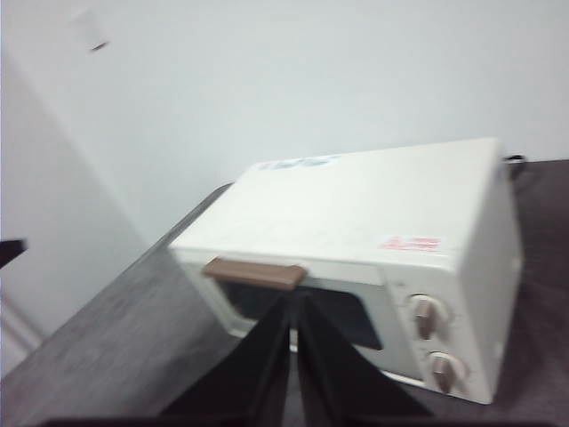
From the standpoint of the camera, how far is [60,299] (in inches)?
51.23

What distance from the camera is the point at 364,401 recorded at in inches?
2.72

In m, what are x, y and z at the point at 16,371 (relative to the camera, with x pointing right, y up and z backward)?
(-0.546, -0.316, -0.793)

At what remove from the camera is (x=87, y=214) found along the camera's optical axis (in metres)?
1.304

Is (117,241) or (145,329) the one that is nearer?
(145,329)

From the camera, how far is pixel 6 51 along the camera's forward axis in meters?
1.136

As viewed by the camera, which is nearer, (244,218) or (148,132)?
(244,218)

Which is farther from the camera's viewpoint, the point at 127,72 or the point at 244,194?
the point at 127,72

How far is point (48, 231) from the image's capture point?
1240 millimetres

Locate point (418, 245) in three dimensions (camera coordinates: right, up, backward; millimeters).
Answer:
(104, -27, -331)

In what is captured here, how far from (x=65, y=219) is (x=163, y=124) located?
1.676 feet

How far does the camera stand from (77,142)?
1.264 m

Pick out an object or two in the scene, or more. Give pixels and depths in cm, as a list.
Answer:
- oven [373, 214]: 39.2 cm

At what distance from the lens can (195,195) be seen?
1.143 meters

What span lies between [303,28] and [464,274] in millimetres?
572

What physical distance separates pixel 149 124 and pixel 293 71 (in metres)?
0.467

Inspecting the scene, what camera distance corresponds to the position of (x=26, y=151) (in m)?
1.166

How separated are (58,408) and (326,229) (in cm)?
57.2
